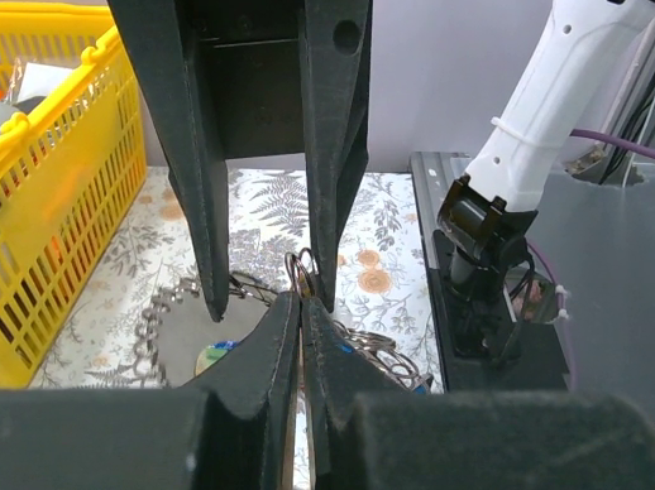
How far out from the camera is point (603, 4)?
0.382 metres

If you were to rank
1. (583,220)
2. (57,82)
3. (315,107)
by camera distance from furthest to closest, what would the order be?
1. (583,220)
2. (57,82)
3. (315,107)

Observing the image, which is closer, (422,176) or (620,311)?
(620,311)

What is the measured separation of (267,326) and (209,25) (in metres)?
0.105

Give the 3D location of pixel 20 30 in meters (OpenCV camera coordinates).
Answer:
(-0.402, -0.281, 0.626)

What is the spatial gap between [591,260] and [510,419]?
0.688m

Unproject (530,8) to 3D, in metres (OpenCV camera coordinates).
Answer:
(0.268, -0.314, 0.664)

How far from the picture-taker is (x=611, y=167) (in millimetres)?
754

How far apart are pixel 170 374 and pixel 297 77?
1.298 feet

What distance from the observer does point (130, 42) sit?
13.8 centimetres

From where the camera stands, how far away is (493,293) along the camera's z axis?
56.0 cm

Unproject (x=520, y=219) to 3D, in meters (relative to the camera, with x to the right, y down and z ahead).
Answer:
(0.184, -0.025, 0.483)

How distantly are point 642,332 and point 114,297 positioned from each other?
1.980 feet

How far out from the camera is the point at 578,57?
1.321ft

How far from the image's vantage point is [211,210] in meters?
0.148

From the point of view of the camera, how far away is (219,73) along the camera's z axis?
17.3 cm

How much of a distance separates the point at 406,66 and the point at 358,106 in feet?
1.921

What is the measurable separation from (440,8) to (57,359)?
636 mm

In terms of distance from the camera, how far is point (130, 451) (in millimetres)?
30

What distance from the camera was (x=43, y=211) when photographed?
46.6 cm

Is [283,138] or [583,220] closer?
[283,138]

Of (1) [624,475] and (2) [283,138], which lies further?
(2) [283,138]

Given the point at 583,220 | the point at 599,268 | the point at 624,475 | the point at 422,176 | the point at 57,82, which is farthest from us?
the point at 422,176
